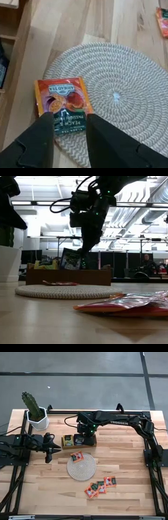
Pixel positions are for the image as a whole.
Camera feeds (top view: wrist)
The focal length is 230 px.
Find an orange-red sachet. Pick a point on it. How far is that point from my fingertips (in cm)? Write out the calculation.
Where the fingertips would meet: at (75, 125), depth ≈ 11.0 cm
Orange-red sachet: at (63, 100), depth ≈ 28.0 cm
Forward = object depth - fingertip depth = 28.0 - 11.0 = 17.0 cm
Right of the fingertips ≈ 0.1 cm
Down from the fingertips ≈ -0.1 cm
Straight-line distance = √(forward² + right² + down²) = √(17.0² + 0.1² + (-0.1)²) = 17.0 cm
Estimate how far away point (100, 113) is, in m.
0.285
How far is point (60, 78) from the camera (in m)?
0.310
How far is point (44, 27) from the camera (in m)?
0.369
